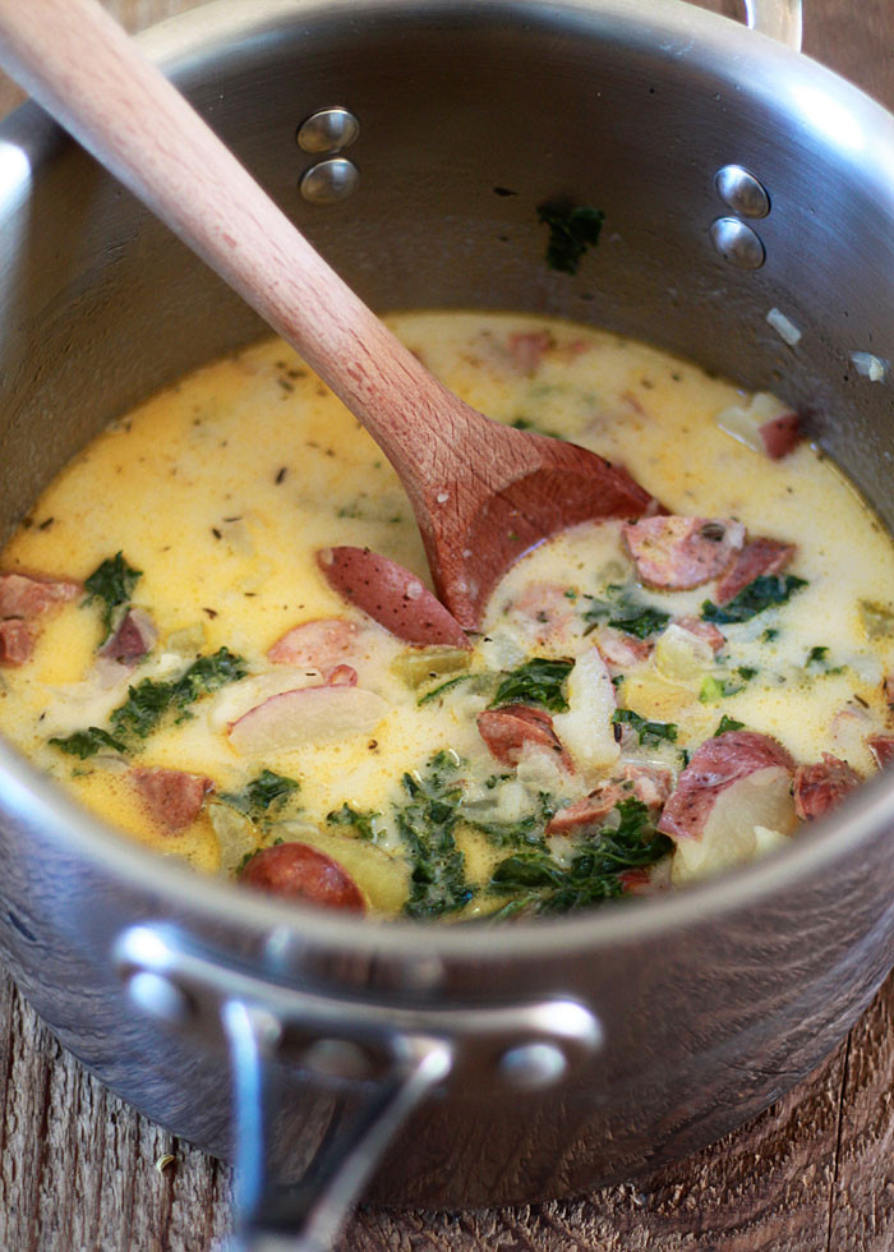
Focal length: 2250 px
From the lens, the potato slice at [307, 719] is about 49.7 cm away.
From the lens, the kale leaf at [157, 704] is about 50.1 cm away.
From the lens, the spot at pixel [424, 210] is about 55.0 cm away.
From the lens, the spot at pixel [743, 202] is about 51.9 cm away.
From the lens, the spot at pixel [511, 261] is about 56.4 cm away.
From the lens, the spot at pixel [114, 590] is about 51.9 cm away.
